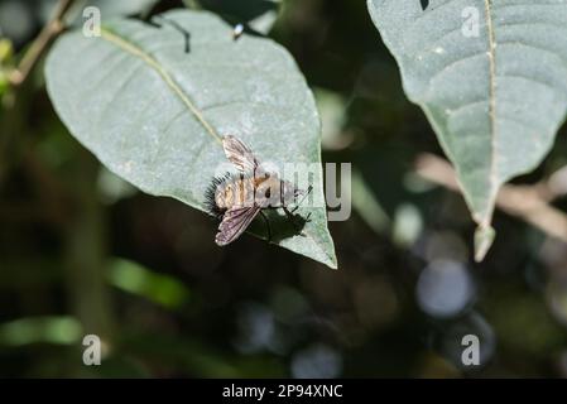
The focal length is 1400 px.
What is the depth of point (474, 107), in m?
0.182
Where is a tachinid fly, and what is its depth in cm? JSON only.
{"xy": [246, 193], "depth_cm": 20.5}
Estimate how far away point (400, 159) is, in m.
0.300
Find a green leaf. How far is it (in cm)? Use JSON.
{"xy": [190, 109], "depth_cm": 21.1}
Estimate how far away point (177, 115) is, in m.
0.211
